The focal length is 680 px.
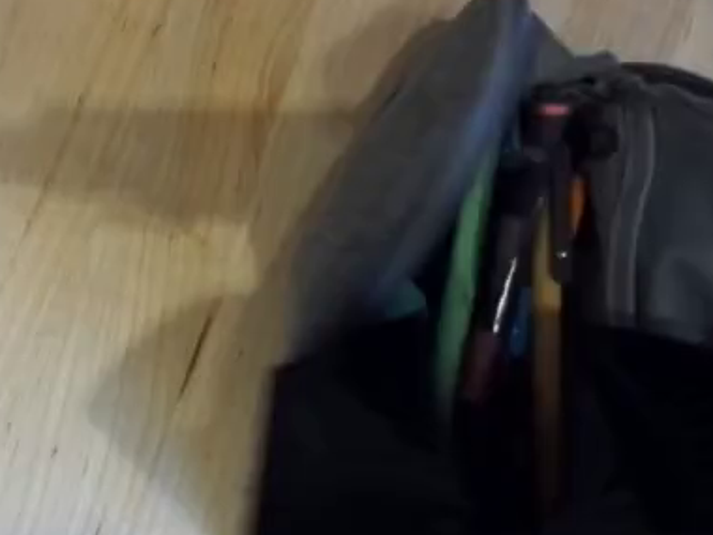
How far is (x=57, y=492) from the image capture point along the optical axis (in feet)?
0.747

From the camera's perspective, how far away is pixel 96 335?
0.231m

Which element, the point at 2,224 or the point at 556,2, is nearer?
the point at 2,224

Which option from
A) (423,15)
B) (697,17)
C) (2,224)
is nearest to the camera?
(2,224)

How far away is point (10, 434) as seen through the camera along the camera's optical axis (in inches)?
8.87

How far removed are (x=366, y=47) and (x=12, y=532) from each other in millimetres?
207

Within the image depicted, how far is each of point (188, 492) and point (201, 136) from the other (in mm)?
124

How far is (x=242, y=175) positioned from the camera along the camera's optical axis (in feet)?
0.788

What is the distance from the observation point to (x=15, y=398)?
0.226 metres

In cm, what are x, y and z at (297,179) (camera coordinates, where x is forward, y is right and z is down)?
(24.4, -2.1, -3.1)

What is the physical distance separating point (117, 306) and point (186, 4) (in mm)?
106

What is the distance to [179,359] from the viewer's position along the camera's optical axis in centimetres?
23.6

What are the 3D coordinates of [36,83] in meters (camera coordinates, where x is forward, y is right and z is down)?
(0.229, -0.106, -0.061)

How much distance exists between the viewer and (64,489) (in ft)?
0.749

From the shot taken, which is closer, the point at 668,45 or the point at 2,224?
the point at 2,224

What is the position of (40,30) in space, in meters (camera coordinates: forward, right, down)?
(0.229, -0.105, -0.078)

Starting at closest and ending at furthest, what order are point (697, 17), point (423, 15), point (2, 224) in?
point (2, 224) → point (423, 15) → point (697, 17)

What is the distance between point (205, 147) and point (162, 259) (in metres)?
0.042

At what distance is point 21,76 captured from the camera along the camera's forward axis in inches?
8.97

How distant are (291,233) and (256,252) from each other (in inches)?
0.57

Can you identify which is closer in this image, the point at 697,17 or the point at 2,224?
the point at 2,224

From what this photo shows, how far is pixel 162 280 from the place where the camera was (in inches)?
9.25

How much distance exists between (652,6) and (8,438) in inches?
11.12
